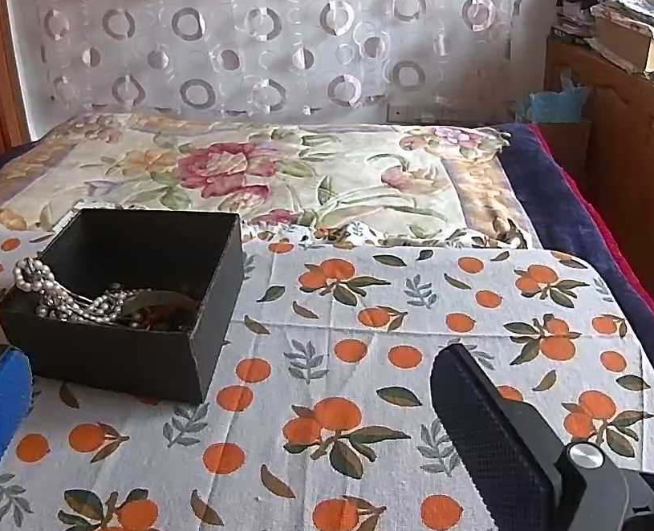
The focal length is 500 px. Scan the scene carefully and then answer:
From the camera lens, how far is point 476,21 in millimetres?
1864

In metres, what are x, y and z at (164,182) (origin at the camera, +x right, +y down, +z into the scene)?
(-0.384, -0.197, 1.123)

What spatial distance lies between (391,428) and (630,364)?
18.2cm

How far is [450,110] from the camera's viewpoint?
2.081 metres

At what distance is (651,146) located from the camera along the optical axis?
1.309 meters

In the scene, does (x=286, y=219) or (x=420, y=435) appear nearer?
(x=420, y=435)

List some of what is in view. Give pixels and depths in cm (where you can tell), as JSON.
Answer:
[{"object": "pearls", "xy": [74, 298]}, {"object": "box", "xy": [130, 346], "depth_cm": 24.6}]

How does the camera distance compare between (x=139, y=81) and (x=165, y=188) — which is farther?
(x=139, y=81)

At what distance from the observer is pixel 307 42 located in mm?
1943

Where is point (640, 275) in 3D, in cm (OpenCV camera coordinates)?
(106.0, 6.3, 141.5)

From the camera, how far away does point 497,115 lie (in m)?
2.093

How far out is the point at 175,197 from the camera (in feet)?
3.496

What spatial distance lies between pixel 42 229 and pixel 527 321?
35.83 inches

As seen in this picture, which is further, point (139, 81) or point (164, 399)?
point (139, 81)

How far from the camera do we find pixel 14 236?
16.17 inches

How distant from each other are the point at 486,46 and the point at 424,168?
1101mm

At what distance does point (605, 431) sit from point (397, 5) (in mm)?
1992

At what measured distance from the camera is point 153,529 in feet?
0.667
